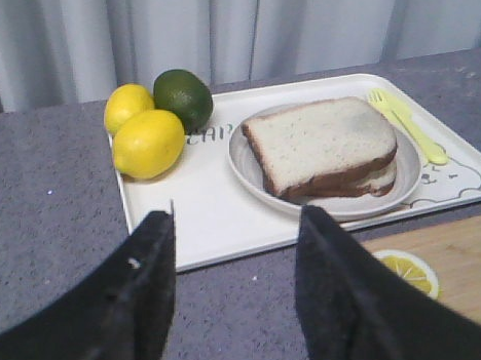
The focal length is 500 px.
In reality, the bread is 13.4 cm wide.
